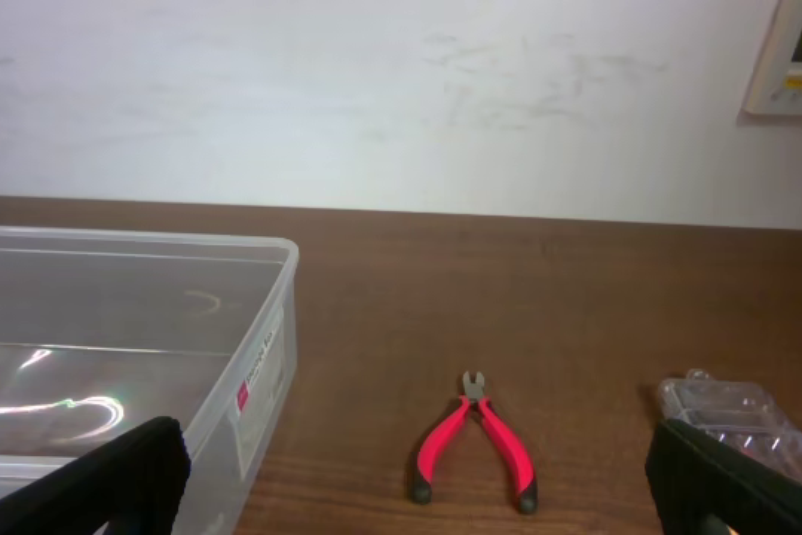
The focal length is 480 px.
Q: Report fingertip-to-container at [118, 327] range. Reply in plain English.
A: approx 0.353 m
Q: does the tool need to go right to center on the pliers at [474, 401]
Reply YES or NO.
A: YES
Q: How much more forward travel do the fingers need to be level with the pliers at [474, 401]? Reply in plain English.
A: Close to 0.190 m.
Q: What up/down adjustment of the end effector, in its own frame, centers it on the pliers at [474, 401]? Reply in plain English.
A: You'd move 0.151 m down.
